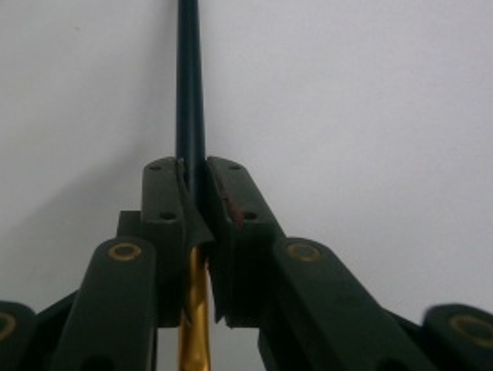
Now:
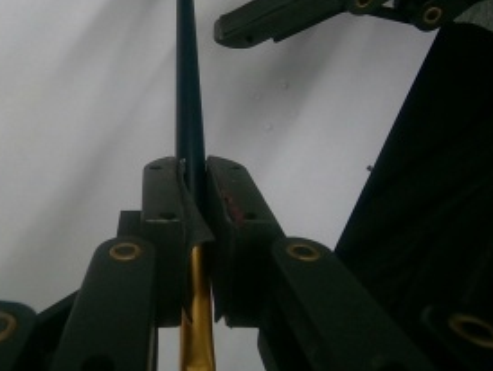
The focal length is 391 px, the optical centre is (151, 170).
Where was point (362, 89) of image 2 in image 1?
out of view
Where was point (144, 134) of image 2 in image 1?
[352, 117]
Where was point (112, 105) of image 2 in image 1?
[322, 68]
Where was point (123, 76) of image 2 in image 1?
[344, 36]
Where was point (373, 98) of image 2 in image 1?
out of view
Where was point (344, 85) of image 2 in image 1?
out of view
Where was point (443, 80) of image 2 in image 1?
out of view
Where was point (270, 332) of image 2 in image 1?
on the gripper
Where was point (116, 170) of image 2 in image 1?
[305, 151]
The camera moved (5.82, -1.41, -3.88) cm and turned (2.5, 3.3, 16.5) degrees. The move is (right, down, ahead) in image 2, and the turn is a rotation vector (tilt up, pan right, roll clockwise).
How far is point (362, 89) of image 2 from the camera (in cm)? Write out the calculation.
In image 1: out of view, so can't triangulate
Depth by eye ≈ 19.5 cm
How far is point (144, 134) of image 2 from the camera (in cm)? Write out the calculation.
In image 1: (352, 117)
Lens distortion: small
Corrected for the turn = (352, 117) rotated by (-2.5, -3.3, -16.5) degrees = (303, 85)
Parallax in x = 303 − 144 = 159 px
Pixels from centre = 303 − 151 = 152 px
Depth = (focal length × move right − pixels from centre × move ahead) / parallax = (391 × 5.82 − 152 × (-3.88)) / 159 = (2275.62 − (-589.76)) / 159 = 2865.38 / 159 = 18.0 cm
